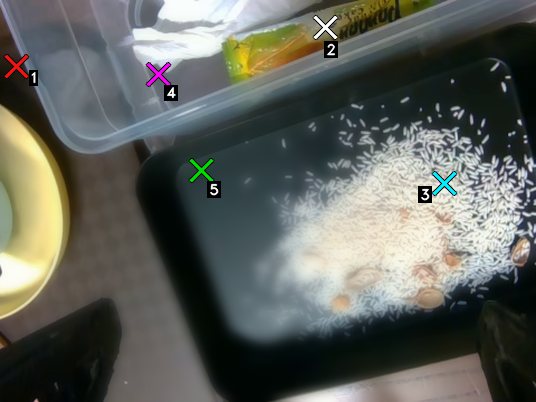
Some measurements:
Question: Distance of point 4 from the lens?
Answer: 26.7 centimeters.

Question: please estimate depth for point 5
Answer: 27.5 centimeters.

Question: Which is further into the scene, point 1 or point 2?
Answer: Point 1.

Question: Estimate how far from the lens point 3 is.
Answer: 24.4 centimeters.

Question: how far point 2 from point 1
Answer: 23.8 centimeters.

